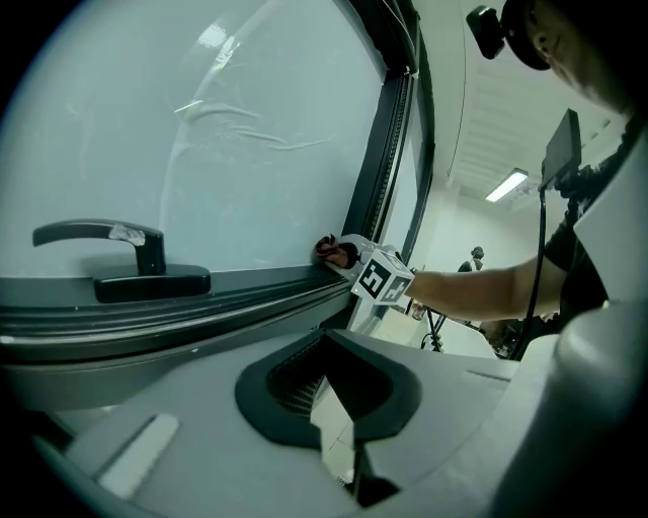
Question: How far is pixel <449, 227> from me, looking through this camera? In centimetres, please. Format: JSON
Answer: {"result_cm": 244.0}

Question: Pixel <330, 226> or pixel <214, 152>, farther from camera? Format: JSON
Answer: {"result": "pixel <330, 226>"}

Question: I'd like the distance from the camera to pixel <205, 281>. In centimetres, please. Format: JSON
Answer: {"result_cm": 13.3}

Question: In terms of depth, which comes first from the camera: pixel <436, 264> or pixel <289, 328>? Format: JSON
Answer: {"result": "pixel <289, 328>"}

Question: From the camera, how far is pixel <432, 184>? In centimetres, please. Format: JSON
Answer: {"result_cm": 244.7}

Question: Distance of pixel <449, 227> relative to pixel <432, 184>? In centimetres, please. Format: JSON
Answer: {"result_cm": 88.2}

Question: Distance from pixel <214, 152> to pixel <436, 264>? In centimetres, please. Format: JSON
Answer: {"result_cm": 335.8}

